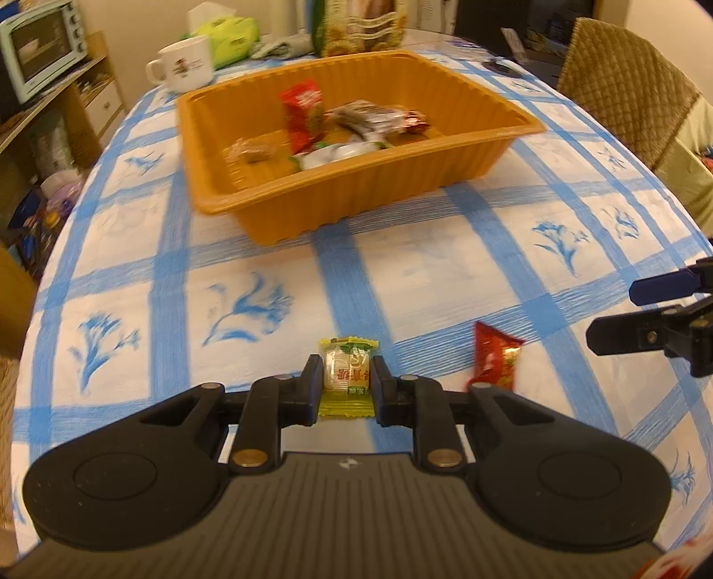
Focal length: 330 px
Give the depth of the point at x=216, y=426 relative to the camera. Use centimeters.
8.0

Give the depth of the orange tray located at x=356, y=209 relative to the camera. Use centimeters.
23.5

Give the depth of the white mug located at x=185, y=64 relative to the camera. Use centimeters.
38.4

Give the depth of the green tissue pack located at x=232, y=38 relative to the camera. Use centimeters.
47.3

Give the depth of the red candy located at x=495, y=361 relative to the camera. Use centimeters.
15.8

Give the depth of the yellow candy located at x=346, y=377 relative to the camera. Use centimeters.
14.4

